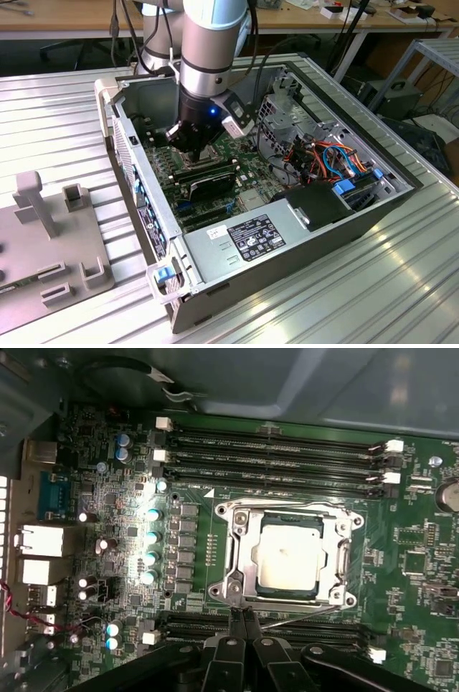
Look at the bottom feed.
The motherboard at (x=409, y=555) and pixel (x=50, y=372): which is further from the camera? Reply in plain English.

As for the motherboard at (x=409, y=555) and pixel (x=50, y=372), the farther away is the motherboard at (x=409, y=555).

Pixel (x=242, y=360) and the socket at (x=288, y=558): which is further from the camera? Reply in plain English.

As for pixel (x=242, y=360) and the socket at (x=288, y=558), the farther away is the socket at (x=288, y=558).

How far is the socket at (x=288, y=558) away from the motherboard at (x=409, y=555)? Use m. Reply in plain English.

From the socket at (x=288, y=558) to the motherboard at (x=409, y=555) it is 0.090m.

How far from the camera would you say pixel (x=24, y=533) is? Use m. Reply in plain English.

The range from the camera to pixel (x=24, y=533) is 0.162m.

